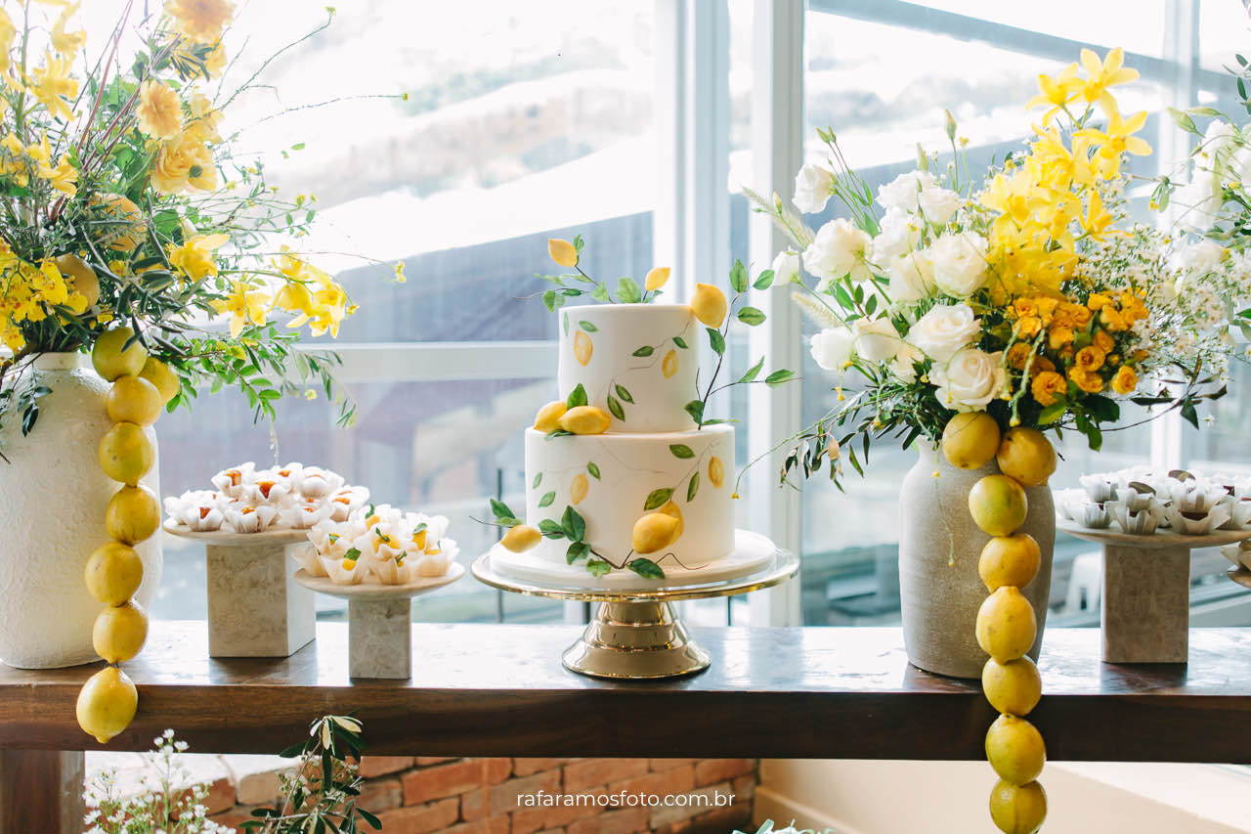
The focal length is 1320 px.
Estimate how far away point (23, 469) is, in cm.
126.7
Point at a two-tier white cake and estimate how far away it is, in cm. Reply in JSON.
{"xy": [632, 458], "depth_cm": 127.5}
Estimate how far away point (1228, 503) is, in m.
1.272
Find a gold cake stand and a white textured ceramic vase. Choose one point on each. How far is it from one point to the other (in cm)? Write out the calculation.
Gold cake stand: at (641, 620), depth ≈ 132.9 cm
White textured ceramic vase: at (955, 563), depth ≈ 124.1 cm
Offset in the image plane ≈ 30.2 cm
Depth offset = 132.9 − 124.1 = 8.8 cm
Straight-line distance = √(offset in the image plane² + depth offset²) = √(30.2² + 8.8²) = 31.5 cm
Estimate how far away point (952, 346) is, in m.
1.138
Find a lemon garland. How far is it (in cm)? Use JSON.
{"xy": [121, 526], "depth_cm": 124.9}
